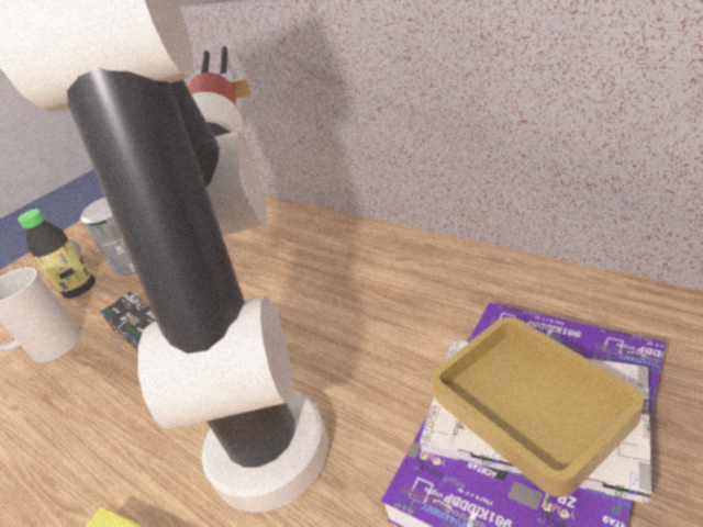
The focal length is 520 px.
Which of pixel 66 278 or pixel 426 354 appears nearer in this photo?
pixel 426 354

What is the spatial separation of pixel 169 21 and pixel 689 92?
0.432m

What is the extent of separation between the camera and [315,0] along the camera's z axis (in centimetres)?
63.4

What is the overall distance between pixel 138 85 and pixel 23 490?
46.0cm

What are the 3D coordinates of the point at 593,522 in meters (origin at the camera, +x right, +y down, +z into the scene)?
(0.174, 0.186, 0.377)

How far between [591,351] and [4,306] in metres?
0.675

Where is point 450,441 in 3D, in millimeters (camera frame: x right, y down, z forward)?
(82, 148, 434)

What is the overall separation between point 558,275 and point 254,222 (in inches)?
14.74

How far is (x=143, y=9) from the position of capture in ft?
1.006

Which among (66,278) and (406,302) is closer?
(406,302)

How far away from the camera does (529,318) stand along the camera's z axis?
1.773 feet

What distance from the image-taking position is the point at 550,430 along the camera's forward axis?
0.419m

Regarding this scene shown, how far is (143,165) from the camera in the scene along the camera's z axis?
0.347m

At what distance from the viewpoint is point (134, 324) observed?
67.2 cm

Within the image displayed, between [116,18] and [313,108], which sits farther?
[313,108]

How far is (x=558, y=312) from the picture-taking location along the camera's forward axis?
1.914 feet

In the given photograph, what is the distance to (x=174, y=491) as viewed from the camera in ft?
1.670
